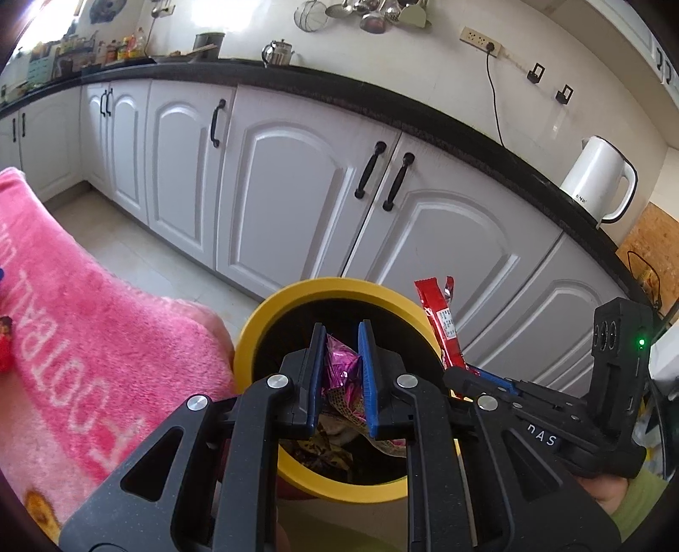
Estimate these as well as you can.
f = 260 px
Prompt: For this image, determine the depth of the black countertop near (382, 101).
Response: 38.7 centimetres

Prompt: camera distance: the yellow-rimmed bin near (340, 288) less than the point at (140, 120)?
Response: yes

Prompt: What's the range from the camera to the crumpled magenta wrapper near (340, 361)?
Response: 10.7 centimetres

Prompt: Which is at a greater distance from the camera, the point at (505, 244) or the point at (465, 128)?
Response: the point at (465, 128)

